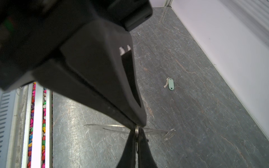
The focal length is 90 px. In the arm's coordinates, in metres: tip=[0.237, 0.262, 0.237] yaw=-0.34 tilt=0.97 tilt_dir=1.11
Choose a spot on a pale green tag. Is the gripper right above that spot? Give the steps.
Pale green tag: at (171, 84)
Where the gripper would land: (123, 135)
Error right in the picture ≈ 0.185 m
Error up in the picture ≈ 0.176 m
Picture right, in the arm's axes = (cos(yaw), sin(yaw)) = (cos(-0.34), sin(-0.34)) = (0.943, -0.333)
Picture up, in the arm's axes = (-sin(yaw), cos(yaw)) = (0.333, 0.943)
Move = error right × picture right + error up × picture up = 0.185 × (0.943, -0.333) + 0.176 × (0.333, 0.943) = (0.233, 0.104) m
Target = tip + move = (0.237, 0.262) + (0.233, 0.104) = (0.470, 0.366) m
Distance to move = √(0.233² + 0.104²) = 0.255 m
Lined up (within 0.02 m)? 0.255 ≥ 0.02, so no
